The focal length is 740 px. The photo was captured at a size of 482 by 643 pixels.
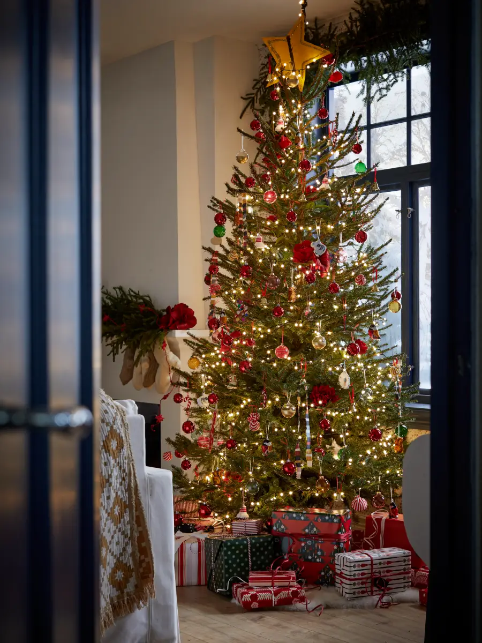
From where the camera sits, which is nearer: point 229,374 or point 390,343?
point 229,374

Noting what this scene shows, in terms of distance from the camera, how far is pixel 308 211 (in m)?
3.67

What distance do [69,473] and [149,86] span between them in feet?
14.7

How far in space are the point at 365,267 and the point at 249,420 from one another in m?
0.96

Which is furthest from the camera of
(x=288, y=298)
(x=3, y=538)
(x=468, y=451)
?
(x=288, y=298)

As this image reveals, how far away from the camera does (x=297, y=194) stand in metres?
3.59

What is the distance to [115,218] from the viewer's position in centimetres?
549

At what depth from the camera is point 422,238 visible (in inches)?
173

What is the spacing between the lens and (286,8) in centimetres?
436

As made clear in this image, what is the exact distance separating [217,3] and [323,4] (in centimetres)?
61

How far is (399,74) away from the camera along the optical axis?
4254 millimetres

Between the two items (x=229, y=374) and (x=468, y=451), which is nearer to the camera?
(x=468, y=451)

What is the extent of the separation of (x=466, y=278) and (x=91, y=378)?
0.72 metres

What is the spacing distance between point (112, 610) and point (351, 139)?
2.65 meters

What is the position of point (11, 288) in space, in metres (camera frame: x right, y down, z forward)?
(-0.33, -0.05, 1.07)

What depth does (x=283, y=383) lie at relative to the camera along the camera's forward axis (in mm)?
3514

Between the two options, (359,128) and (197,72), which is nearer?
(359,128)

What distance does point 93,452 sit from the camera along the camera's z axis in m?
1.17

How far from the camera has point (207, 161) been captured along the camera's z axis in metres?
4.95

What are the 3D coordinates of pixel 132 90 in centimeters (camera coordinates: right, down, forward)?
(-79, -166, 532)

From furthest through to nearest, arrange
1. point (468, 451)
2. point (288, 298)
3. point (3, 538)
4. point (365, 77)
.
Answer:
point (365, 77) → point (288, 298) → point (468, 451) → point (3, 538)

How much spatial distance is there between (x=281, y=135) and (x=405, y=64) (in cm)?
96

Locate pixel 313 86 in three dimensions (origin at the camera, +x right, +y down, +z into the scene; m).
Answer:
(0.36, -1.16, 3.65)
